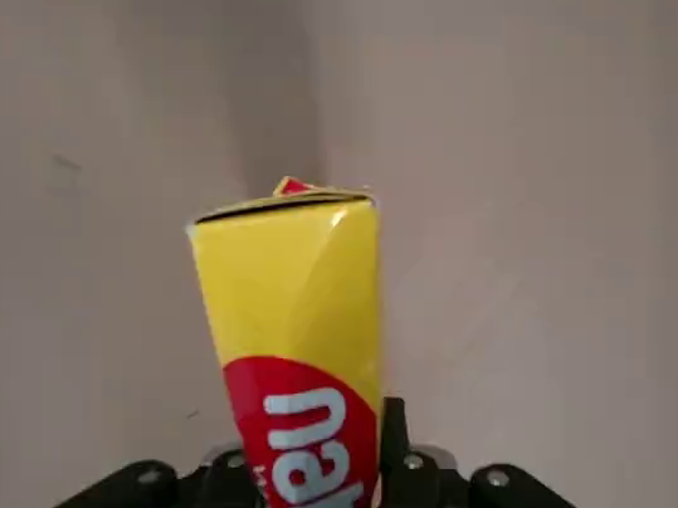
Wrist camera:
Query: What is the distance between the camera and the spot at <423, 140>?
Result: 316 millimeters
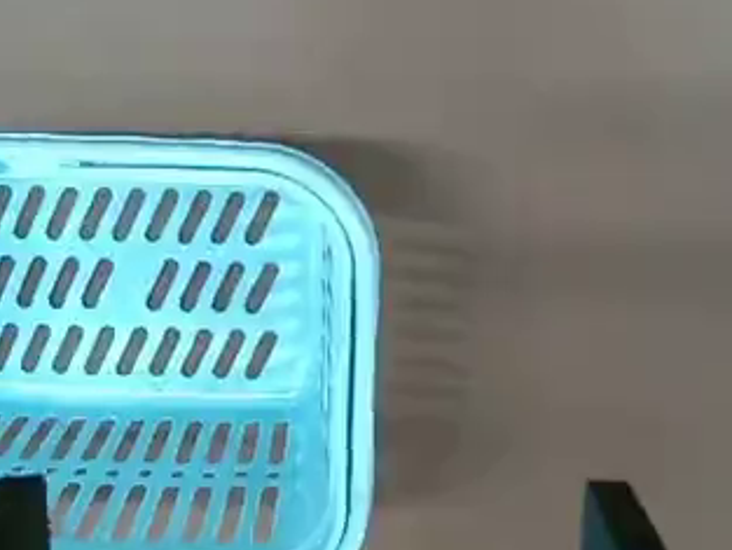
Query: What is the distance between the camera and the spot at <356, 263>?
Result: 417 millimeters
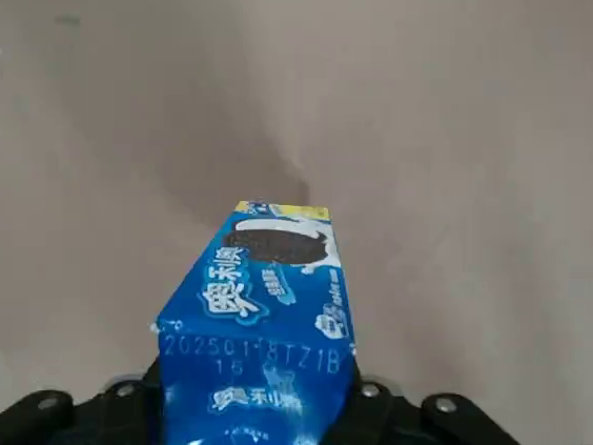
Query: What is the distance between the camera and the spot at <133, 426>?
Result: 87 millimeters
